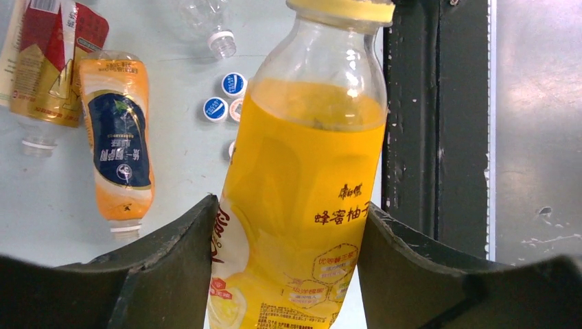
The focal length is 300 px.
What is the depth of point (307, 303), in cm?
12.3
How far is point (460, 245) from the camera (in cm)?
34.8
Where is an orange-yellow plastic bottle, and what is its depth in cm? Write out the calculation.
Location: (287, 234)
Edge pixels: (234, 151), (373, 180)
Span in the image = sqrt((373 - 234)**2 + (180 - 151)**2) = 142 px
Real span ~ 4.9 cm
Distance from the camera = focal length * real span / span in the image = 300 * 4.9 / 142 = 10.4 cm
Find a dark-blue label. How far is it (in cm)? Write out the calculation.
Location: (118, 118)
Edge pixels: (114, 93), (124, 185)
Span in the image = sqrt((124 - 114)**2 + (185 - 93)**2) = 93 px
Real span ~ 10.2 cm
Distance from the camera = focal length * real span / span in the image = 300 * 10.2 / 93 = 32.9 cm
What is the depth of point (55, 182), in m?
0.374
